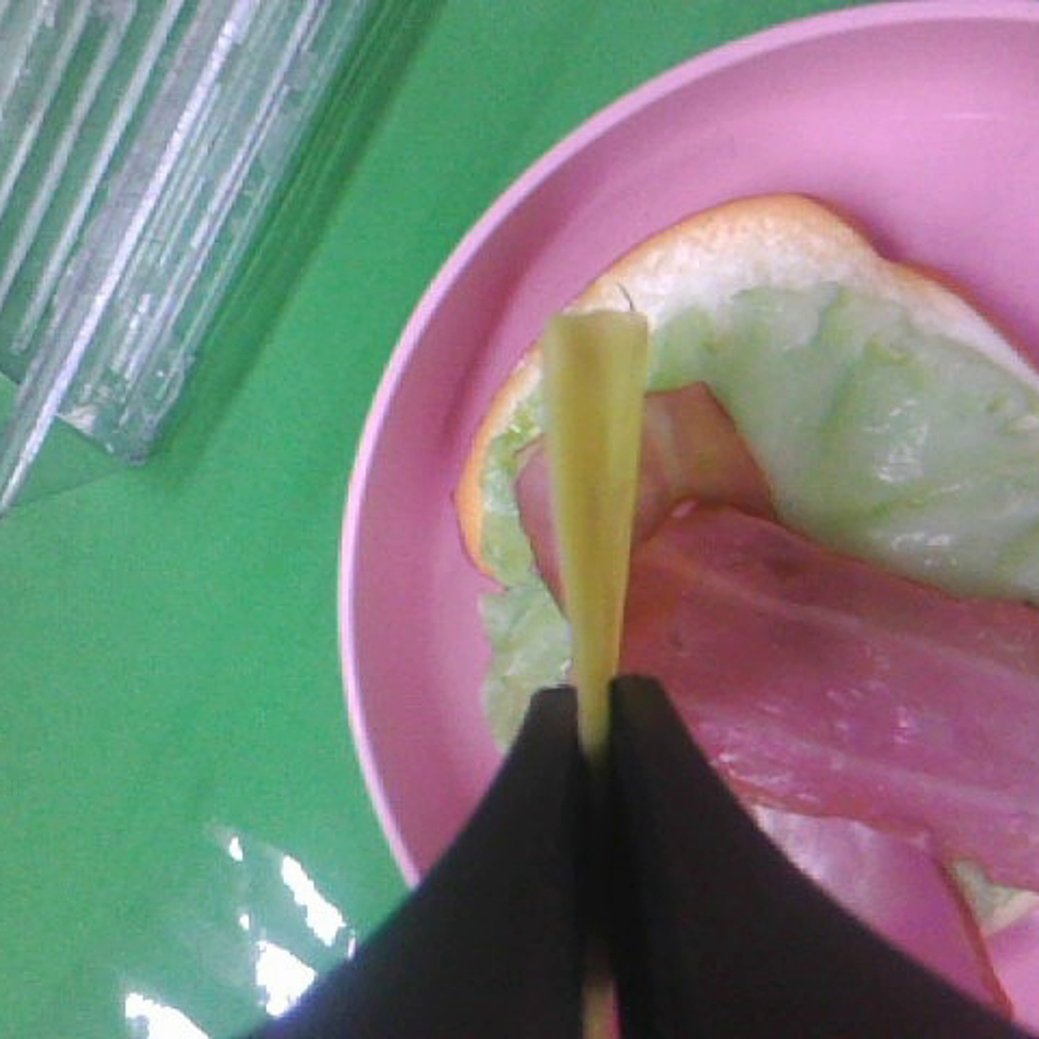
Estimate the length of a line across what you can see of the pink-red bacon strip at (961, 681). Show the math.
Real span ≈ 4.1 cm
Edge pixels: (913, 837), (987, 597)
Span in the image = √((987 - 913)² + (837 - 597)²) = 251 px
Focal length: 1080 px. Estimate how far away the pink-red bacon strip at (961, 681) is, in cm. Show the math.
Distance = focal length × real span / span in the image = 1080 × 4.1 / 251 = 17.6 cm
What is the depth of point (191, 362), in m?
0.250
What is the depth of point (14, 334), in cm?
26.6
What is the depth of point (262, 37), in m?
0.235
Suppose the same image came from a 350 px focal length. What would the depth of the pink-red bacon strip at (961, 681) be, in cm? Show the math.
Distance = focal length × real span / span in the image = 350 × 4.1 / 251 = 5.7 cm
